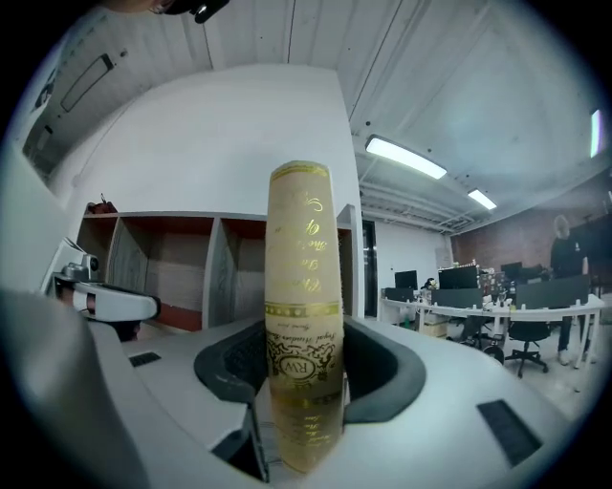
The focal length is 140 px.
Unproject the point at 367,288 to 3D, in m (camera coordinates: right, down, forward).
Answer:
(1.395, 1.053, 3.134)

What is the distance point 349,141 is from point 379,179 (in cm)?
205.7

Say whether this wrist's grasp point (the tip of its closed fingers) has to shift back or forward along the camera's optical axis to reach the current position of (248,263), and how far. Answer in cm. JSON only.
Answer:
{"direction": "forward", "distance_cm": 24.0}

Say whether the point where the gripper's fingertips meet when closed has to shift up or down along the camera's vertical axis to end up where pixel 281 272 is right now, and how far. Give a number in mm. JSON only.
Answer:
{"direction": "up", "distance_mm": 36}

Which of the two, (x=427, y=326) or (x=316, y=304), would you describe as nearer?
(x=316, y=304)

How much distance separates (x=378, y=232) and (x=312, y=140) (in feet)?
11.085

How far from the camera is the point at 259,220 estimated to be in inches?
9.85

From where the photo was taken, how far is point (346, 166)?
0.481m

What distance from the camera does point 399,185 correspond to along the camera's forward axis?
7.422ft

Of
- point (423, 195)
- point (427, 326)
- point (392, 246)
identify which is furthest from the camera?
point (392, 246)

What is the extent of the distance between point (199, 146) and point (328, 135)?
1.686 ft

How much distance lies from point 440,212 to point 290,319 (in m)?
4.118

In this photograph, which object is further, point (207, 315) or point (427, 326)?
point (427, 326)

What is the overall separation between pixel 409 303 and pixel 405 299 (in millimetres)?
140

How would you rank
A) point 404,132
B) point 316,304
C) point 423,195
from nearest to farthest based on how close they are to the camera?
point 316,304 < point 404,132 < point 423,195

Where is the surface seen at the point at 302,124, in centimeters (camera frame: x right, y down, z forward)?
(-2.1, -50.0, 50.5)

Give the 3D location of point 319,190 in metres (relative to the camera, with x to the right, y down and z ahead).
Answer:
(0.008, -0.037, 0.096)

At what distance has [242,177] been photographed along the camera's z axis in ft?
1.339

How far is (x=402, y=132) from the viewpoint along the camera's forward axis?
1324 mm

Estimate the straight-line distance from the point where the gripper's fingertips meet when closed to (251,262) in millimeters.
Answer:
277

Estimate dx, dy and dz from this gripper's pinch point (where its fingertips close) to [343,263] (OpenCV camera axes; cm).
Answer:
(8.2, -1.2, 18.8)

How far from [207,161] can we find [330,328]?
0.591 m

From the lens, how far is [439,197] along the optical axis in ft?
7.631

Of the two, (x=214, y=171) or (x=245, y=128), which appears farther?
(x=245, y=128)

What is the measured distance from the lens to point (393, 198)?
7.973ft

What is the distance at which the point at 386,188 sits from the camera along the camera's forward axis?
2.234m

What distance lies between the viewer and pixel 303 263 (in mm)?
80
